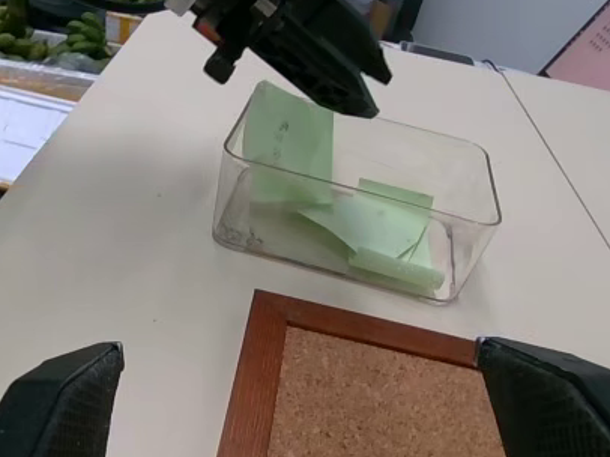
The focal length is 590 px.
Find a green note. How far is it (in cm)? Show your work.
Location: (287, 133)
Edges: (244, 142), (332, 142)
Size in pixels = 332 - 244 = 88 px
Actual size ≈ 5.5 cm
Depth = focal length × actual size / size in pixels = 590 × 5.5 / 88 = 36.9 cm
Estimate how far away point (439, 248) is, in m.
0.312
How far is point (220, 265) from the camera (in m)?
0.313
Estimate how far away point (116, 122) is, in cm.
41.5
